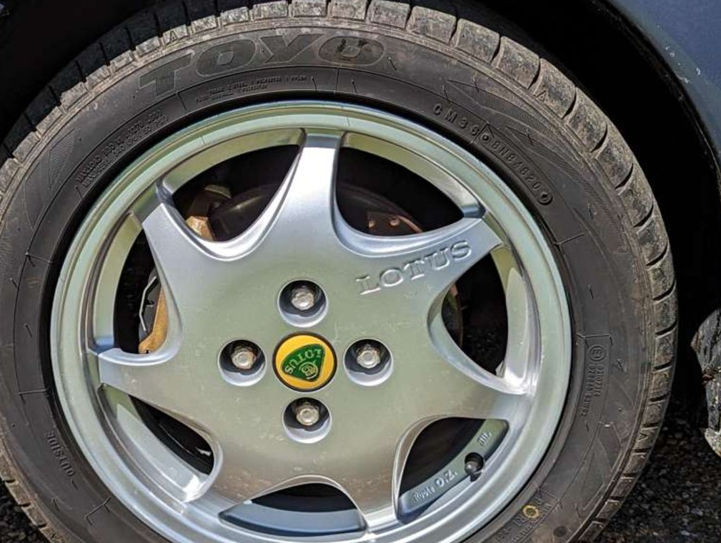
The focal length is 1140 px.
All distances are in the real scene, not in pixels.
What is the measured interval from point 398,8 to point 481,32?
0.12 metres

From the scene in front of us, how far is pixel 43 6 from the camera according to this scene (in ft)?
5.29

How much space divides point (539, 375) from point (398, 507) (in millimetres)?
309

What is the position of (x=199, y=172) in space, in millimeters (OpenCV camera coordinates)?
(-237, -145, 1663)

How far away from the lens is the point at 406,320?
1.67 metres

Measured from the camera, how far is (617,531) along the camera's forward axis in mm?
2137

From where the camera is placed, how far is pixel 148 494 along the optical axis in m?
1.75

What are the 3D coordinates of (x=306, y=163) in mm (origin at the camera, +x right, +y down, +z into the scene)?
(-78, -153, 1626)

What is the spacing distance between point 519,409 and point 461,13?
0.59m

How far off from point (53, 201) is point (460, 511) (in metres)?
0.77

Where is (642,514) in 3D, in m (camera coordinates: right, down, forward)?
(0.52, 0.45, 2.18)

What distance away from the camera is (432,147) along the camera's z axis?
1618 millimetres

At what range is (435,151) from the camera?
162 cm

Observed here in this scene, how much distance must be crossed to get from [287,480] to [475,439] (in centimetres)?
30

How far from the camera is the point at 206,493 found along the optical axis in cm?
178

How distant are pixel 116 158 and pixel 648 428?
2.86 ft

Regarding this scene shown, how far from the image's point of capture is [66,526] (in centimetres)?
175

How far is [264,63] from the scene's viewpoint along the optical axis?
154cm
